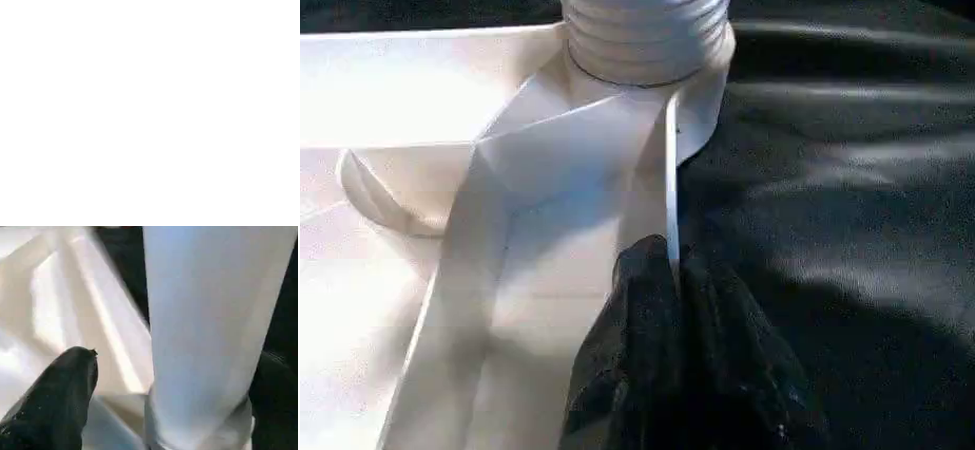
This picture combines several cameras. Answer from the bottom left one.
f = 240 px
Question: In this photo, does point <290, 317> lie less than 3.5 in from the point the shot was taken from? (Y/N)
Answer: N.

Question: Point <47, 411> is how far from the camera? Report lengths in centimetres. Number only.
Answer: 6.2

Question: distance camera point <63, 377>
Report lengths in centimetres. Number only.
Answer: 7.2

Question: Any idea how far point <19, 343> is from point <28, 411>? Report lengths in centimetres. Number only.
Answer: 16.0

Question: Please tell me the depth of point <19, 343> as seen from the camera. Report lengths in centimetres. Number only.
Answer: 20.0

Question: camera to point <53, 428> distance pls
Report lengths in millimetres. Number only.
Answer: 61

